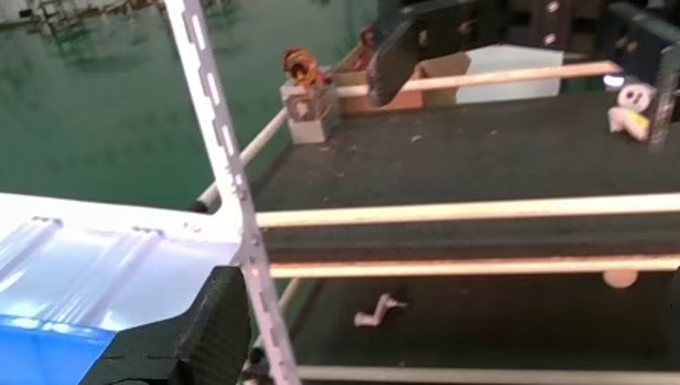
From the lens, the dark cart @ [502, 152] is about 142.6 centimetres away.
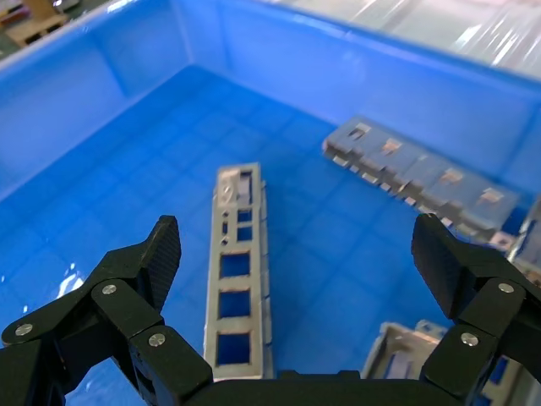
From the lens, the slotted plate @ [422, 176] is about 22.5 centimetres away.
